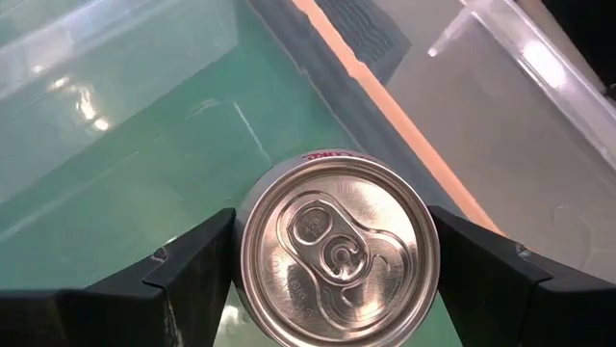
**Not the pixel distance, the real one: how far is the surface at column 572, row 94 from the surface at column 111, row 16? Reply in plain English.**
My estimate is 14.5in.

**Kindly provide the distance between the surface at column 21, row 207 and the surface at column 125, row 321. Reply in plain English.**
The distance is about 8.7in.

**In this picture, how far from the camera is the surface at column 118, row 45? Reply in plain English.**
9.1in or so.

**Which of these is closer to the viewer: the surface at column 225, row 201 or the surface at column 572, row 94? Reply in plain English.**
The nearer one is the surface at column 225, row 201.

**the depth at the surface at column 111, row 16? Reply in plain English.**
Roughly 9.2in.

